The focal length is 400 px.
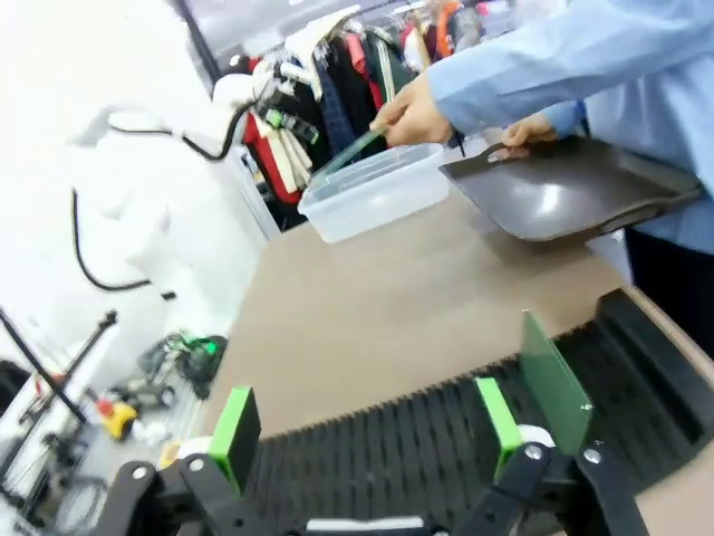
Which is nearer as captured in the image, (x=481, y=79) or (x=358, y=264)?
(x=481, y=79)

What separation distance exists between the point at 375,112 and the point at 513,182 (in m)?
1.407

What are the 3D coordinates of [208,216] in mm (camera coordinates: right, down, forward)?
(-758, -308, 1935)

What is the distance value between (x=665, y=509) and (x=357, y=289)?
54.2 cm

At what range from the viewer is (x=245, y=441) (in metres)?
0.120

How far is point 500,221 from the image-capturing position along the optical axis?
1.654 feet

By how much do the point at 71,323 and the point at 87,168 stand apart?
1.994 metres

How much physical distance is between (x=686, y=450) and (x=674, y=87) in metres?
0.402

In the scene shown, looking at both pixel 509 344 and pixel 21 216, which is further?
pixel 21 216

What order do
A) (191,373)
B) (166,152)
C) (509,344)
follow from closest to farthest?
(509,344)
(191,373)
(166,152)

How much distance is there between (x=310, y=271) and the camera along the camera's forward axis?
80.0cm

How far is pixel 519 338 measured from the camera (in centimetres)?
41.4

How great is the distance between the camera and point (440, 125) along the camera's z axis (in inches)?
16.65

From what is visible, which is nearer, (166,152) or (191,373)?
(191,373)

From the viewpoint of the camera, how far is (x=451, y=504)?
0.267 m

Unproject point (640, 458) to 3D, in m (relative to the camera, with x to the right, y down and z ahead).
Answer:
(0.210, 0.135, 0.225)

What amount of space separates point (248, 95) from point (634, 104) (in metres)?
0.803

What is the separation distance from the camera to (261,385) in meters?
0.542

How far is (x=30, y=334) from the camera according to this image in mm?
972

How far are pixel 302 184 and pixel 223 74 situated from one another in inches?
31.70

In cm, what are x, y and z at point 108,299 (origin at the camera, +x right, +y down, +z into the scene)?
(-148.0, 13.5, 208.4)

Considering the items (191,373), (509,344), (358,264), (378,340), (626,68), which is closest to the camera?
(626,68)

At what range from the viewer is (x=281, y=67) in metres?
0.824
